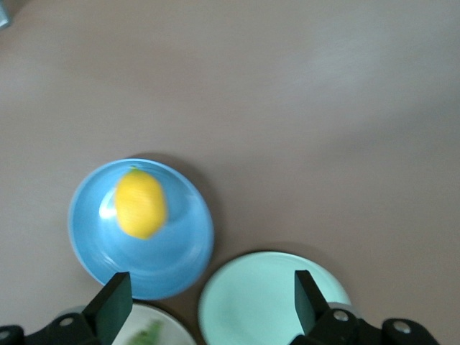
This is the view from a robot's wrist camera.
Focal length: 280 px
1. If the lemon were pushed sideways toward the image's nearest edge, would it go right or left?
Left.
2. If the robot turned its wrist camera as little as possible so that the lemon ended up dead centre, would it turn right or left?
Left.
